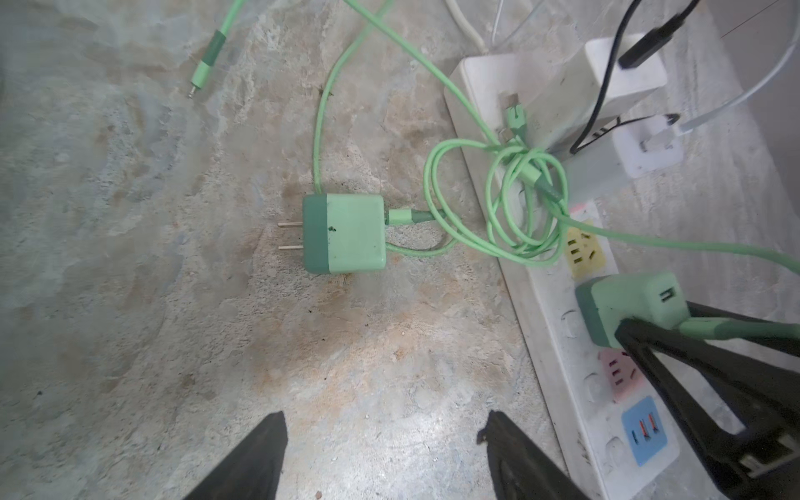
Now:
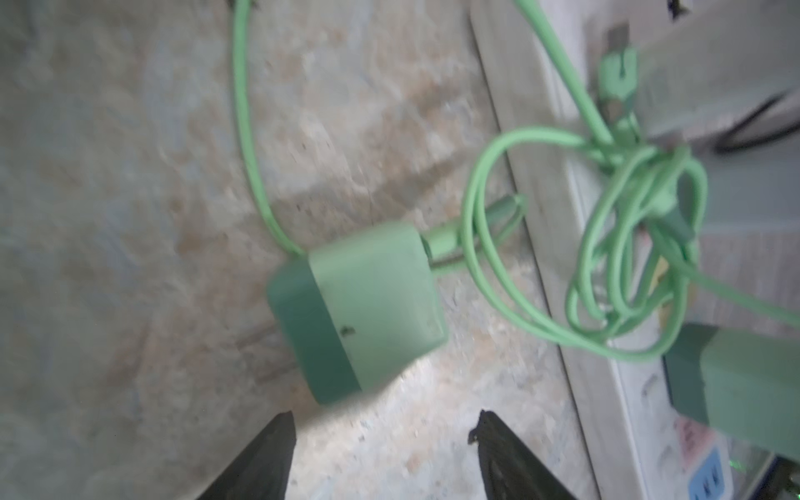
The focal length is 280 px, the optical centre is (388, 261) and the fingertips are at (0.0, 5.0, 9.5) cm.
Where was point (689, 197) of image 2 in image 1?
[557, 178]
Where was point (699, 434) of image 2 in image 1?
[627, 375]
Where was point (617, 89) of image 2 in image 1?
[515, 124]
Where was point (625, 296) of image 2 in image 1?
[520, 228]
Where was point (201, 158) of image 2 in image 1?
[299, 156]
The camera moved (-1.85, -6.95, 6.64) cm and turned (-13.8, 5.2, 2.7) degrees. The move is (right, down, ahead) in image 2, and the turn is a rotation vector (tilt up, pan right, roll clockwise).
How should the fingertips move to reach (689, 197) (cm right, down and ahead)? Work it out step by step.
In image 1: (557, 178)
Lens distortion: small
Without the rotation = (557, 178) rotated by (13.8, -5.2, -2.7) degrees = (534, 96)
Shift in x = 534 - 689 = -155 px
Pixels from centre = 534 - 388 = 146 px
Depth = (focal length * move right - pixels from centre * move ahead) / shift = (280 * (-1.85) - 146 * 6.64) / (-155) = (-518 - 969.44) / (-155) = -1487.44 / (-155) = 9.6 cm
Right of the camera = (x - centre x) * depth / focal length = (689 - 388) * 9.6 / 280 = 10.3 cm
Down from the camera = (y - centre y) * depth / focal length = (197 - 261) * 9.6 / 280 = -2.2 cm
From the fingertips = (right, down, depth) - fingertips = (10.3, -2.2, 9.6) - (0.0, 5.0, 9.5) = (10.3, -7.2, 0.1) cm
Would the fingertips close on that exact spot? no
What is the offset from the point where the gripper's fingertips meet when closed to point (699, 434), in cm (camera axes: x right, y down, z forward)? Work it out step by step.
In image 1: (627, 375)
Lens distortion: small
Without the rotation = (627, 375) rotated by (13.8, -5.2, -2.7) degrees = (577, 288)
Shift in y = 288 - 434 = -146 px
Pixels from centre = 288 - 261 = 27 px
Depth = (focal length * move down - pixels from centre * move ahead) / shift = (280 * (-6.95) - 27 * 6.64) / (-146) = (-1946 - 179.28) / (-146) = -2125.28 / (-146) = 14.6 cm
Right of the camera: about 16.3 cm
Down from the camera: about 8.4 cm
From the fingertips = (right, down, depth) - fingertips = (16.3, 8.4, 14.6) - (0.0, 5.0, 9.5) = (16.3, 3.4, 5.1) cm
Would the fingertips close on that exact spot? no
